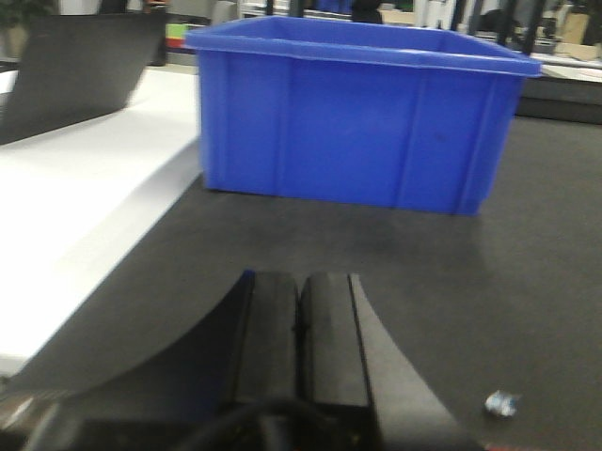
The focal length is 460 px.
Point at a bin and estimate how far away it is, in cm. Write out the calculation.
Pixel: (356, 113)
Endpoints: (199, 96), (508, 127)
Span in the image = √((508 − 199)² + (127 − 96)²) = 311 px
True span ≈ 31.8 cm
Depth = focal length × true span ÷ span in the image = 460 × 31.8 ÷ 311 = 47.0 cm
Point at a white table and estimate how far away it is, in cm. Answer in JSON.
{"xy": [85, 196], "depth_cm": 53.5}
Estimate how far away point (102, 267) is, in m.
0.393
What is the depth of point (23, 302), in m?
0.350
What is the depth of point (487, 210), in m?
0.538
